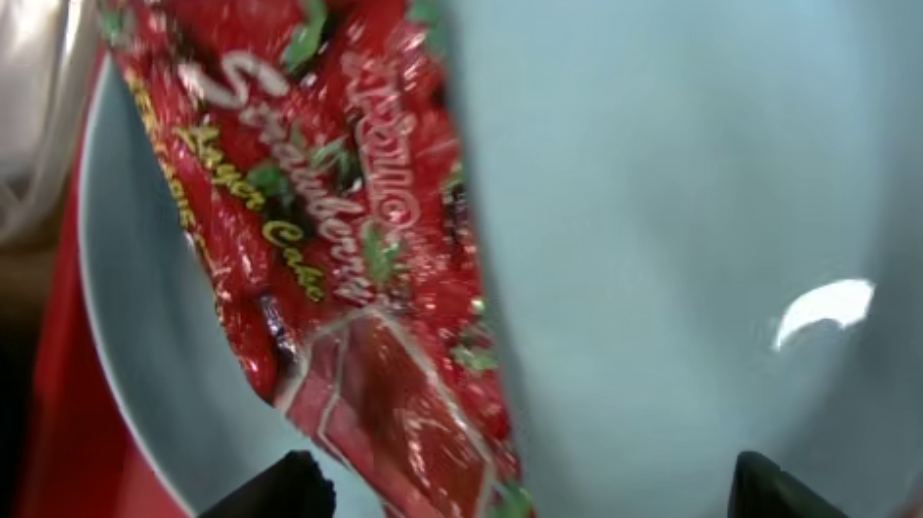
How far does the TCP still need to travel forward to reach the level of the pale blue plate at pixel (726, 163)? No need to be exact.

Approximately 7 cm

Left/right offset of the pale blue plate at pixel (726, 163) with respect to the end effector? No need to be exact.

4 cm to the right

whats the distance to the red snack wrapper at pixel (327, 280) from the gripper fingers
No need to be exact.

Approximately 6 cm

